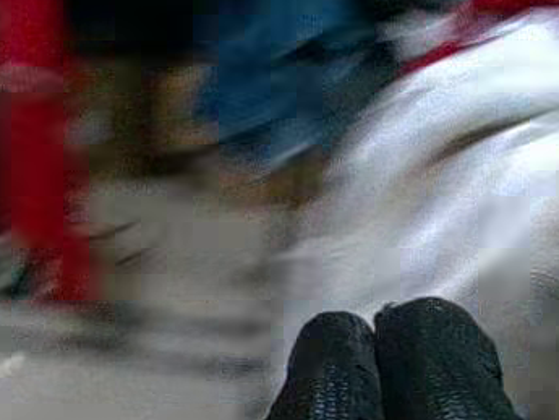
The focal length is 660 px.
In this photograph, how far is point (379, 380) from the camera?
0.076 meters

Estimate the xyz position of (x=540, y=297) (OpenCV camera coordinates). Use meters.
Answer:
(0.109, 0.037, 0.265)

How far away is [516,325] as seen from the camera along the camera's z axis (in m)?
0.267

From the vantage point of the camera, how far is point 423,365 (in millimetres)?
72

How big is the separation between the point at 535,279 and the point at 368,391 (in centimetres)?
21.5

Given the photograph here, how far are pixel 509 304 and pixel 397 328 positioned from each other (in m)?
0.200

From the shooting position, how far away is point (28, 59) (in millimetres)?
1039

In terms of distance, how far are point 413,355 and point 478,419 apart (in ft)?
0.046

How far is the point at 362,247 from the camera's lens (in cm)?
35.9

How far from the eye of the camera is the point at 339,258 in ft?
1.209

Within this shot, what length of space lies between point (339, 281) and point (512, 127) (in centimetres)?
12.6

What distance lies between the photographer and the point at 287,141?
1049mm

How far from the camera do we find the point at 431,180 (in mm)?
347

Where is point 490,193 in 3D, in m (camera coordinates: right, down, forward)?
(0.107, -0.008, 0.328)

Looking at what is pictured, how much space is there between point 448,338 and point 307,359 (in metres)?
0.017

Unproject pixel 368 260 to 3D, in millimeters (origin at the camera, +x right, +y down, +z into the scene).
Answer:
(49, 28, 357)

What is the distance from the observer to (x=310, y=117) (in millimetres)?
1017
